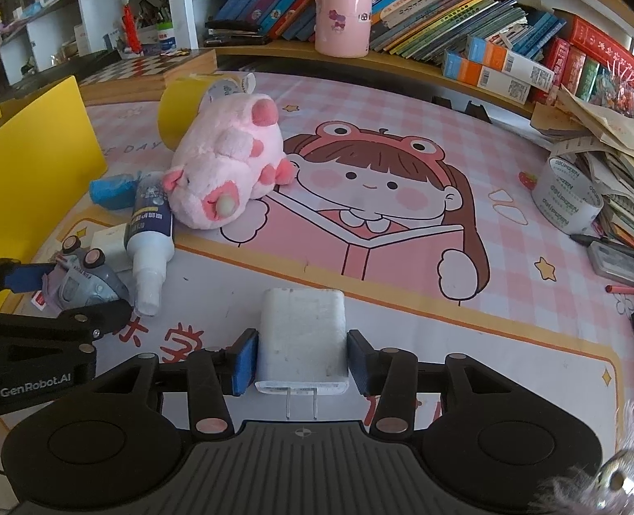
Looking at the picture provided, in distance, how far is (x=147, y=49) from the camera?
55.1cm

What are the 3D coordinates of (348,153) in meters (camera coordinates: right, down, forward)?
(0.031, -0.100, 0.282)

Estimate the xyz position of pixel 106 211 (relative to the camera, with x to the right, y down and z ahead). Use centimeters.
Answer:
(-18.5, -4.2, 22.4)

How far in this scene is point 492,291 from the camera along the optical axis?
0.627ft

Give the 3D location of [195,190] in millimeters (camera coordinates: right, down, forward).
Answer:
(-75, -42, 178)

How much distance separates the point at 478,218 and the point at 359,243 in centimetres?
11.5

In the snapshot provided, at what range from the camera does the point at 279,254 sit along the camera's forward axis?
20.2cm

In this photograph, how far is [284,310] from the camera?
13.4cm

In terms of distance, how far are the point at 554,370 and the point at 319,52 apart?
0.497 metres

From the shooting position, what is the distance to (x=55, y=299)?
13.2cm

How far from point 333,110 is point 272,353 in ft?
1.034

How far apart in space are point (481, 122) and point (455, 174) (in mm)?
182

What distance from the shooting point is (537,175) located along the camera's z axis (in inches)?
11.71

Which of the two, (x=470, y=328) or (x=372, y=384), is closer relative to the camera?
(x=372, y=384)

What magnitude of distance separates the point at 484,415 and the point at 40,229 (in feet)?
1.066

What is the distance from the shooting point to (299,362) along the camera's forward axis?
0.392ft

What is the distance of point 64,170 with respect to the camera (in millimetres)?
204

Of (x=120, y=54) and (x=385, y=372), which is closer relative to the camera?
(x=385, y=372)

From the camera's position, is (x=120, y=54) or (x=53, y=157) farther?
(x=120, y=54)

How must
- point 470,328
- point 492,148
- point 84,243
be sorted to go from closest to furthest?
point 470,328 < point 84,243 < point 492,148

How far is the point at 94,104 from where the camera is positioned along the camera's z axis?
15.35 inches

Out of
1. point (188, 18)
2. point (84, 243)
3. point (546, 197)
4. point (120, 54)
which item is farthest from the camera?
point (120, 54)
